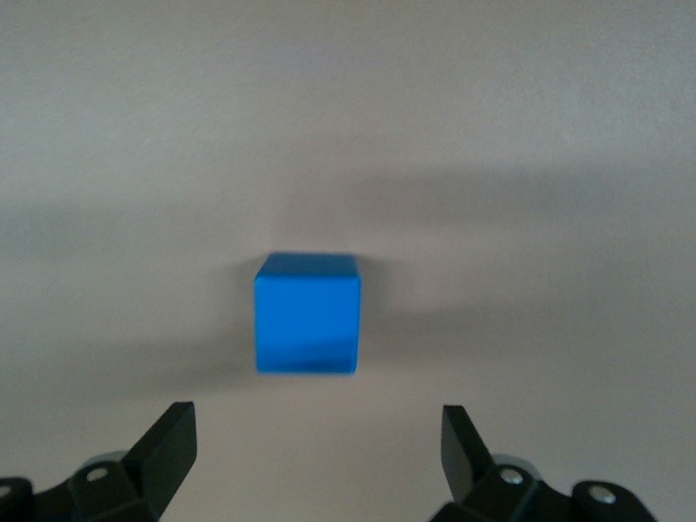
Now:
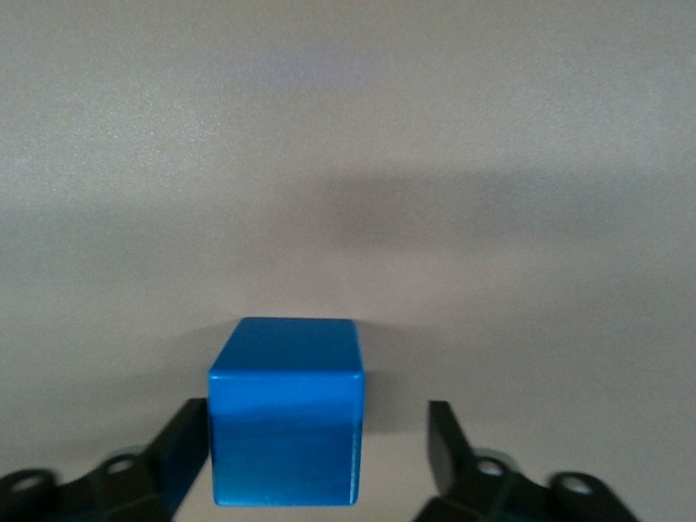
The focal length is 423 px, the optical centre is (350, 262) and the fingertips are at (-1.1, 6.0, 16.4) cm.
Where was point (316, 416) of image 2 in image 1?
[328, 308]
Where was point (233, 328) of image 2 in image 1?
[264, 259]
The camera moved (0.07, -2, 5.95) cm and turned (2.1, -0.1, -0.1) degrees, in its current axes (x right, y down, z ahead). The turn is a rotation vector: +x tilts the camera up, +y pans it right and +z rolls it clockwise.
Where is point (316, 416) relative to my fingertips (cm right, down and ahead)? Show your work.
Match in image 1: (328, 308)
Lens distortion: small
Corrected for the turn = (328, 308) rotated by (-2.1, 0.1, 0.1) degrees = (329, 324)
Disparity in y = 324 - 416 = -92 px
Pixels from centre = 324 - 262 = 62 px
Depth = (focal length × move down - pixels from centre × move ahead) / disparity = (423 × (-2) - 62 × 5.95) / (-92) = (-846 - 368.9) / (-92) = -1214.9 / (-92) = 13.2 cm
Right of the camera = (x - centre x) × depth / focal length = (316 - 350) × 13.2 / 423 = -1.1 cm
Down from the camera = (y - centre y) × depth / focal length = (416 - 262) × 13.2 / 423 = 4.8 cm
From the fingertips = (right, down, depth) - fingertips = (-1.1, 4.8, 13.2) - (-1.1, 6.0, 16.4) = (0.0, -1.2, -3.2) cm
Between the fingers? maybe
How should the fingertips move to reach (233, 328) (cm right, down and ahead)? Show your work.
Match in image 1: (264, 259)
Lens distortion: small
Corrected for the turn = (264, 259) rotated by (-2.1, 0.1, 0.1) degrees = (265, 274)
Disparity in y = 274 - 328 = -54 px
Pixels from centre = 274 - 262 = 12 px
Depth = (focal length × move down - pixels from centre × move ahead) / disparity = (423 × (-2) - 12 × 5.95) / (-54) = (-846 - 71.4) / (-54) = -917.4 / (-54) = 17.0 cm
Right of the camera = (x - centre x) × depth / focal length = (233 - 350) × 17.0 / 423 = -4.7 cm
Down from the camera = (y - centre y) × depth / focal length = (328 - 262) × 17.0 / 423 = 2.7 cm
From the fingertips = (right, down, depth) - fingertips = (-4.7, 2.7, 17.0) - (-1.1, 6.0, 16.4) = (-3.6, -3.3, 0.6) cm
Between the fingers? no
